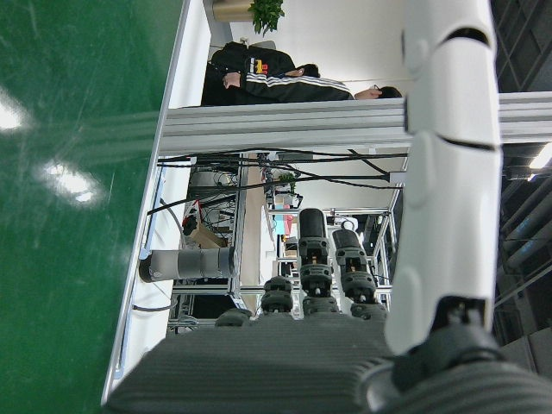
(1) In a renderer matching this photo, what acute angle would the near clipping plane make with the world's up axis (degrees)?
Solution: 4 degrees
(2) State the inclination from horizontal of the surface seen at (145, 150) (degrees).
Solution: 0 degrees
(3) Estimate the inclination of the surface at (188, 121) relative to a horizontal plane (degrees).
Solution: 89 degrees
